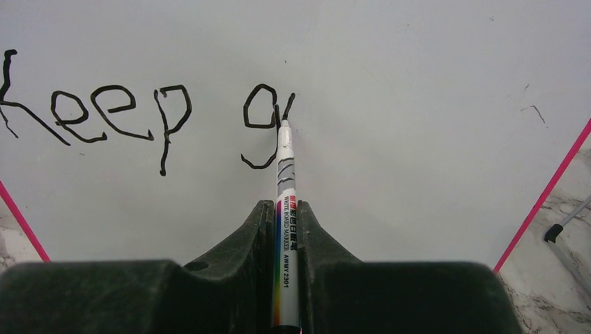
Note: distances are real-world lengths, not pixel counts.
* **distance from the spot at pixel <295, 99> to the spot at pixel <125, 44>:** 10.0 centimetres
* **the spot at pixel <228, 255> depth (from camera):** 8.1 centimetres
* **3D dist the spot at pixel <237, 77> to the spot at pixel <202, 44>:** 2.6 centimetres
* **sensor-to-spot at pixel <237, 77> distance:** 17.9 centimetres
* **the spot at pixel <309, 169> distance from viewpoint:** 21.7 centimetres
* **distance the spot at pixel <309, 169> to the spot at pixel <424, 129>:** 8.3 centimetres
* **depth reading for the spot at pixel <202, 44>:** 16.8 centimetres
